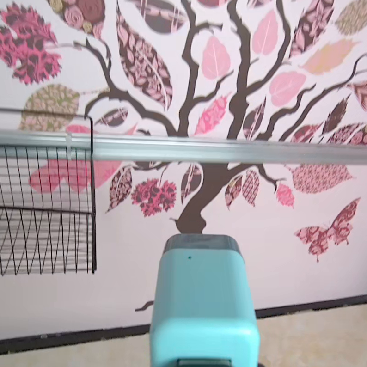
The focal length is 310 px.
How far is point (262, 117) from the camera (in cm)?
54.7
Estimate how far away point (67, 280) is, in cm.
62.0
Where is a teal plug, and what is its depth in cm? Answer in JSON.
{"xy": [203, 321], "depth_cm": 7.6}
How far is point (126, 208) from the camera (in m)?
0.574
